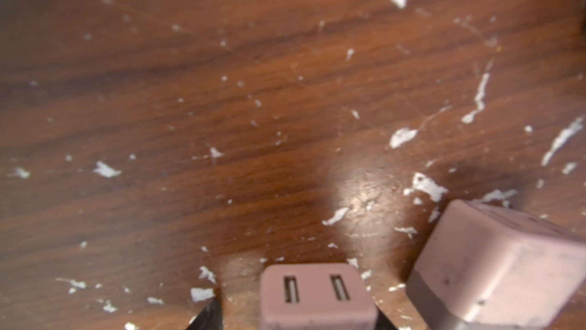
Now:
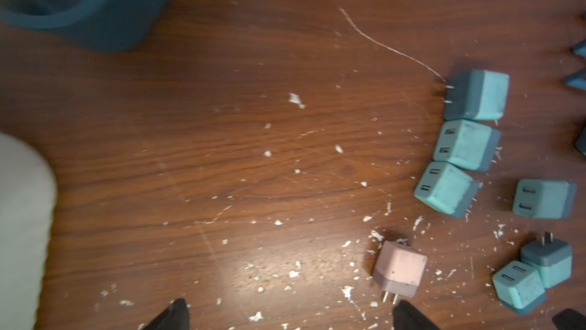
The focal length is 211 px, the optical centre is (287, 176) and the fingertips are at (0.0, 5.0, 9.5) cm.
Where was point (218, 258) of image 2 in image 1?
out of view
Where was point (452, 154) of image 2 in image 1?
out of view
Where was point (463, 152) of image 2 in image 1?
out of view
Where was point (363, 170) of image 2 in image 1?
out of view
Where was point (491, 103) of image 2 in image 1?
out of view
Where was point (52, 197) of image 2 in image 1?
out of view
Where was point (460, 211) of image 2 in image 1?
out of view
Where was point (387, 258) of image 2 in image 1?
[462, 257]
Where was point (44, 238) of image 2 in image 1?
out of view
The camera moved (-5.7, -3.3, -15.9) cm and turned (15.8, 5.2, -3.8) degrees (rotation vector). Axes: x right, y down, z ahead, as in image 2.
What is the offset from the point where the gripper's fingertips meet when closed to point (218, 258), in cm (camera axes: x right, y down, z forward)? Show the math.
Match in image 1: out of view, so can't triangulate
Depth ~ 21.1 cm
Right of the camera ~ -6.9 cm
Down from the camera ~ 7.7 cm
From the fingertips = (right, down, depth) - fingertips = (-6.9, 7.7, 21.1) - (0.0, 5.0, 9.5) = (-6.9, 2.7, 11.6) cm
Between the fingers? no
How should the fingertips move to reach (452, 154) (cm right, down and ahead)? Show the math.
Match in image 1: out of view, so can't triangulate
Depth ~ 21.0 cm
Right of the camera = (x - centre x) * depth / focal length = (452 - 287) * 21.0 / 211 = 16.4 cm
Down from the camera = (y - centre y) * depth / focal length = (154 - 176) * 21.0 / 211 = -2.2 cm
From the fingertips = (right, down, depth) - fingertips = (16.4, -2.2, 21.0) - (0.0, 5.0, 9.5) = (16.4, -7.2, 11.5) cm
Between the fingers? no
